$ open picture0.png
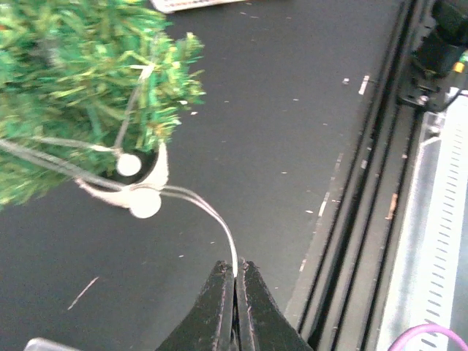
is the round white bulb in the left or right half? left
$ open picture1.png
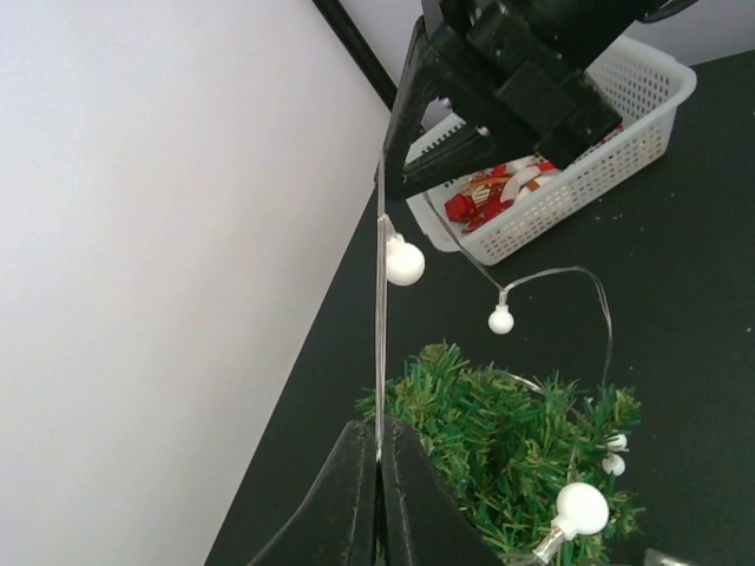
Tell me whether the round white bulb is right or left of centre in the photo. right
